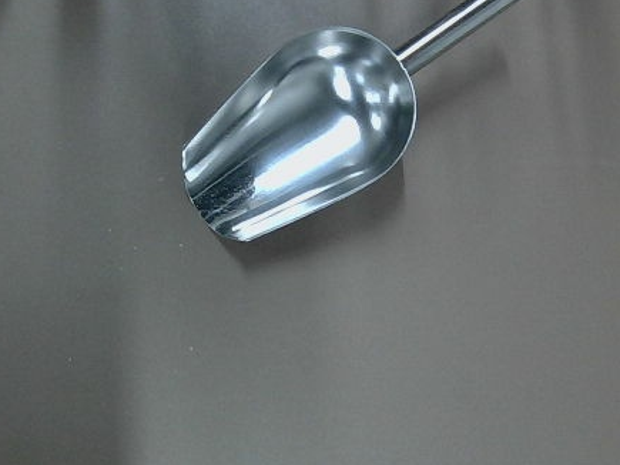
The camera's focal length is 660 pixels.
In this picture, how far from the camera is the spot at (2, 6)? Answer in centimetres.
41.1 centimetres
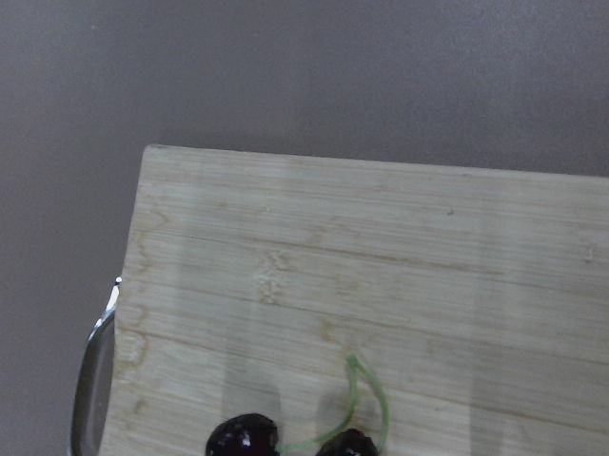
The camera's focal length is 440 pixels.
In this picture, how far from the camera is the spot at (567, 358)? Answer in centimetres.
15.3 centimetres
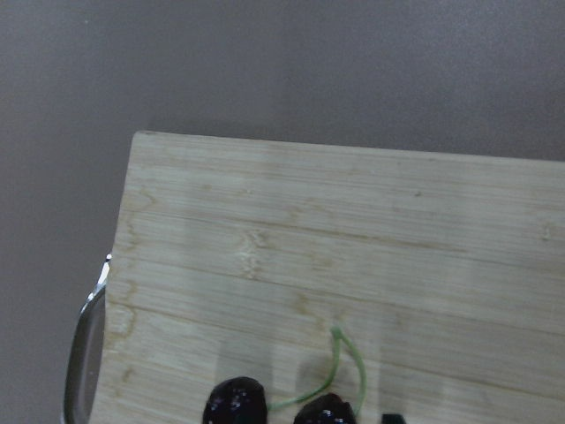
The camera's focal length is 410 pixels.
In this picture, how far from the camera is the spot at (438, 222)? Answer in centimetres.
16.6 centimetres
